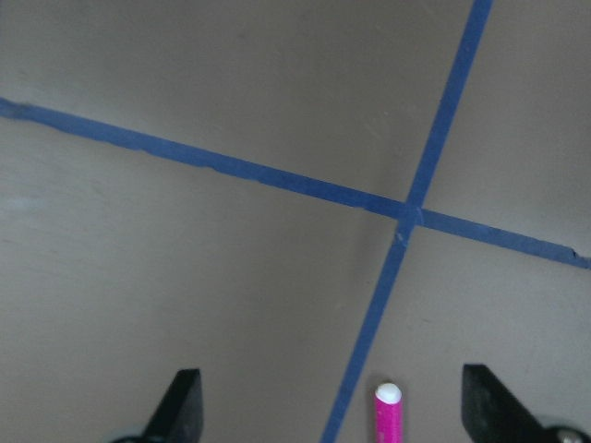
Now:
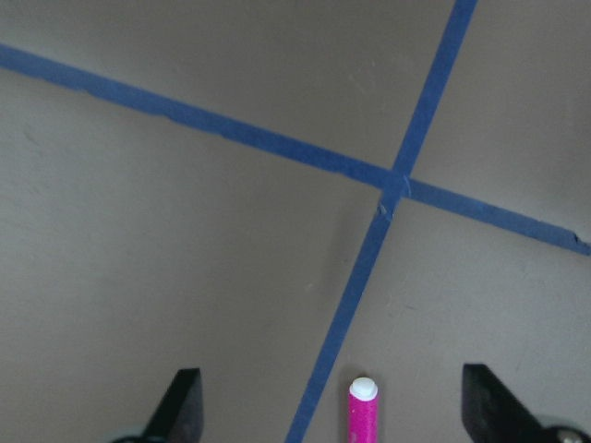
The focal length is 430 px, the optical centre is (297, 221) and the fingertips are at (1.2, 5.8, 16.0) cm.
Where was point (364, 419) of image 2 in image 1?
[390, 421]
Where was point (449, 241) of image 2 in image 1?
[459, 261]
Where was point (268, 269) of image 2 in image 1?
[301, 292]
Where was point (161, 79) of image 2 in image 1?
[205, 137]
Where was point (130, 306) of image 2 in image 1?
[183, 328]
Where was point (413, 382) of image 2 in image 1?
[432, 386]
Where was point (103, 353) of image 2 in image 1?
[161, 369]
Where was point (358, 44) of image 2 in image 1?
[373, 98]
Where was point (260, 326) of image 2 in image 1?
[296, 341]
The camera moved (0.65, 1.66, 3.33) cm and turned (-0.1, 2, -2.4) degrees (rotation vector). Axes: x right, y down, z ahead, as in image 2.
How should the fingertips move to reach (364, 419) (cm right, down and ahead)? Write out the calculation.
Same point in image 1: (390, 421)
Lens distortion: small
With the camera's turn undone = (390, 421) rotated by (0.1, -2, 2.4) degrees = (366, 422)
Shift in y = 422 - 419 = 3 px, too small to triangulate
Depth ~ 23.3 cm
Right of the camera = (x - centre x) * depth / focal length = (364 - 297) * 23.3 / 430 = 3.6 cm
Down from the camera = (y - centre y) * depth / focal length = (419 - 221) * 23.3 / 430 = 10.7 cm
From the fingertips = (right, down, depth) - fingertips = (3.6, 10.7, 23.3) - (1.2, 5.8, 16.0) = (2.4, 4.9, 7.3) cm
Between the fingers? no
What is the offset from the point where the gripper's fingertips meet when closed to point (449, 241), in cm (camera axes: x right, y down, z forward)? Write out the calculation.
Same point in image 1: (459, 261)
Lens distortion: small
With the camera's turn undone = (459, 261) rotated by (0.1, -2, 2.4) degrees = (440, 266)
Shift in y = 266 - 241 = 25 px
Pixels from centre = 266 - 221 = 45 px
Depth = (focal length * move down - pixels from centre * move ahead) / shift = (430 * 1.66 - 45 * 3.33) / 25 = (713.8 - 149.85) / 25 = 563.95 / 25 = 22.6 cm
Right of the camera = (x - centre x) * depth / focal length = (449 - 297) * 22.6 / 430 = 8.0 cm
Down from the camera = (y - centre y) * depth / focal length = (241 - 221) * 22.6 / 430 = 1.1 cm
From the fingertips = (right, down, depth) - fingertips = (8.0, 1.1, 22.6) - (1.2, 5.8, 16.0) = (6.8, -4.7, 6.6) cm
Between the fingers? no
